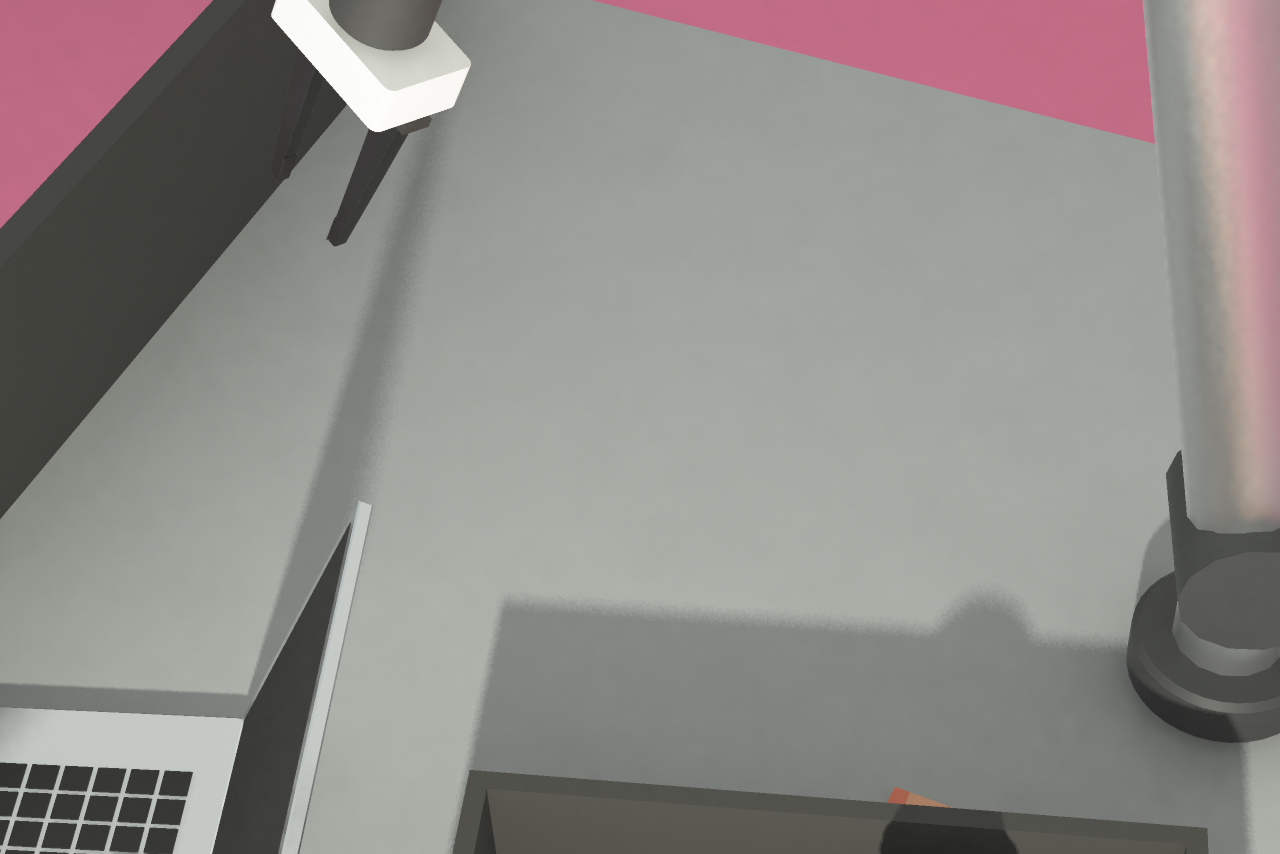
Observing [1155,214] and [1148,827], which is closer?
[1148,827]

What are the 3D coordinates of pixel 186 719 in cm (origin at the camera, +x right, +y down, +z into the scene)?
(-25.8, 16.6, 141.5)

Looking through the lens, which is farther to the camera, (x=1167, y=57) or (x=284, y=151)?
(x=284, y=151)

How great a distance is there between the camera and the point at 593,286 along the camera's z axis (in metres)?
1.664

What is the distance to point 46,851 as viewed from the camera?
4.452 feet

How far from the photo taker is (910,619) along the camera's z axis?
145.8cm

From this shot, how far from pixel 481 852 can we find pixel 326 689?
0.510 feet

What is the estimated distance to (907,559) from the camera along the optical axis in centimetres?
149.0

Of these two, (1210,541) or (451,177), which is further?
(451,177)

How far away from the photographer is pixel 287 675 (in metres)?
1.296

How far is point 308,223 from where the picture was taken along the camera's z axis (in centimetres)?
171.9

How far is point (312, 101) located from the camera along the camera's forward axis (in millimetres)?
1185

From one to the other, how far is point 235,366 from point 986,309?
0.494 metres

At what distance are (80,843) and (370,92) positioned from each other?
490 millimetres

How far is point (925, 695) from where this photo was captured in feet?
4.658

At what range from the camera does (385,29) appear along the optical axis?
1.099 metres

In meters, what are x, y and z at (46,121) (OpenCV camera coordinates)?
(-0.786, -0.405, 3.292)

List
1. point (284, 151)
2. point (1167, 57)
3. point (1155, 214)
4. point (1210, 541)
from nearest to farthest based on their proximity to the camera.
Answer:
point (1167, 57) < point (284, 151) < point (1210, 541) < point (1155, 214)

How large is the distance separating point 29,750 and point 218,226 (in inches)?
16.90

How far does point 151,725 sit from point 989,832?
18.90 inches

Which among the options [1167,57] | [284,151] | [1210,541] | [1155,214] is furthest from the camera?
[1155,214]

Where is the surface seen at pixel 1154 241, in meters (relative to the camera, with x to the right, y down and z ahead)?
(0.346, -0.125, 1.672)

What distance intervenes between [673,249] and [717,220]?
0.041m
